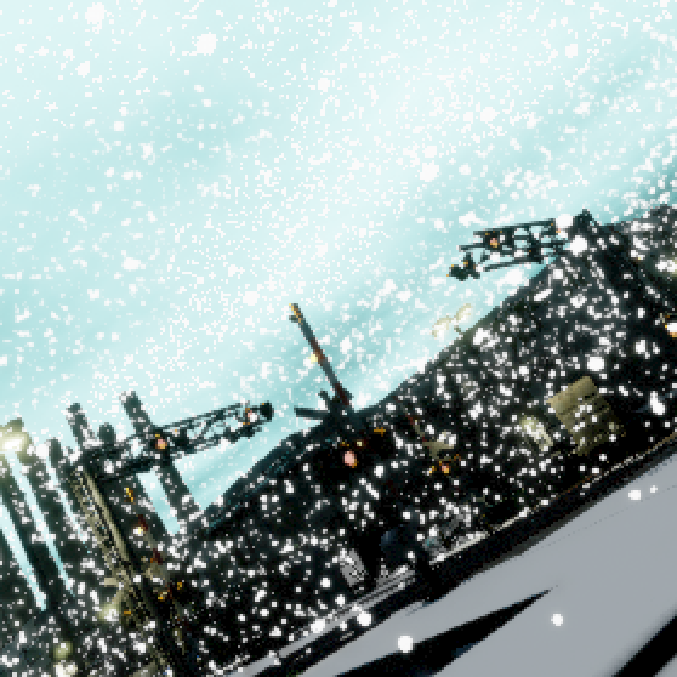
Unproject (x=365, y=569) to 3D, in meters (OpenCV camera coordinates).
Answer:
(1.38, 14.21, 46.70)

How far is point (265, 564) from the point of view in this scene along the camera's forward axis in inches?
2122

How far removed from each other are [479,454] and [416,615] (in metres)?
43.2

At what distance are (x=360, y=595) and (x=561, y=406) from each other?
18.1m

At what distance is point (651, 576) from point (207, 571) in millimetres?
56483

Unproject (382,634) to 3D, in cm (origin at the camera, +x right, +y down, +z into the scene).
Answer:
(77, 579, 1484)

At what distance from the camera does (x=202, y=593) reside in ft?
197

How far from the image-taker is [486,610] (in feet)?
33.9

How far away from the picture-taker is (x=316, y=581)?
51.0 m

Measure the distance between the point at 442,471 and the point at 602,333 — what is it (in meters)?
36.4

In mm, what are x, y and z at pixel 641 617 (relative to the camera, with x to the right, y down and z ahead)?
(1965, 1887, 5359)

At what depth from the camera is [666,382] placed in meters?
41.9

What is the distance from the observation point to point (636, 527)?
10661 millimetres

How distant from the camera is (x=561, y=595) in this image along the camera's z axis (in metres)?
8.31

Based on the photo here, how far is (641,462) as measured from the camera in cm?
2770

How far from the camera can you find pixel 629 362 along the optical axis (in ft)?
134
